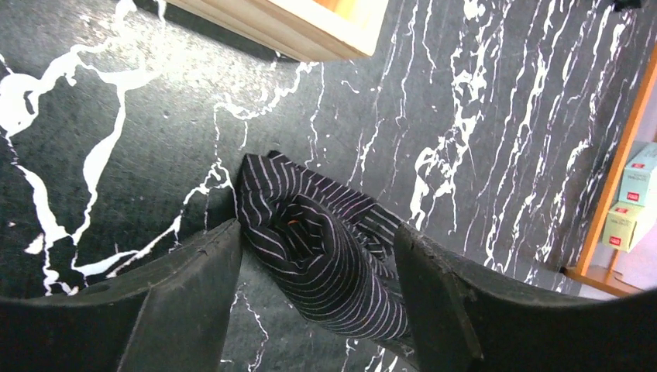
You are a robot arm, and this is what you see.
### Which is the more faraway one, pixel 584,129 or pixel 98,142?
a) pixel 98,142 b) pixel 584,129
b

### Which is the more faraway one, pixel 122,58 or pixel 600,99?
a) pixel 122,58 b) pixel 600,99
b

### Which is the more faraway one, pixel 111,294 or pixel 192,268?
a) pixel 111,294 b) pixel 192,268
b

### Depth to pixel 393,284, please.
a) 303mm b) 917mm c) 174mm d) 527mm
c

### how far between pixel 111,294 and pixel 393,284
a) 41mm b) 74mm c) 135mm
c

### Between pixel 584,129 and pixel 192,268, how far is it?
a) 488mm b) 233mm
a

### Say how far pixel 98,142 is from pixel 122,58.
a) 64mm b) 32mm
b

